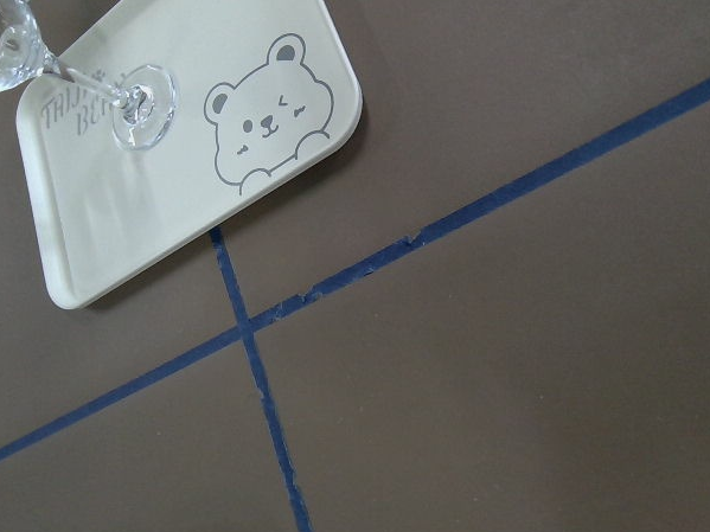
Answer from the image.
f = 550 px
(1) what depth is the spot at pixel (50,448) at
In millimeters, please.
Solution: 450
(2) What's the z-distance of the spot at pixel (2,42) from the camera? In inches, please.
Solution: 13.0
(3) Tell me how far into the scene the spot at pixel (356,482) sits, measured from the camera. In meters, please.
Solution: 0.325
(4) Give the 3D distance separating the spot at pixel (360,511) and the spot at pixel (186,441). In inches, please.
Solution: 5.5
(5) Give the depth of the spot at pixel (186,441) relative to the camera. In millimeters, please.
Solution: 386
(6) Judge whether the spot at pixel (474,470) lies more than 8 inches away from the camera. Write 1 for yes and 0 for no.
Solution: 1
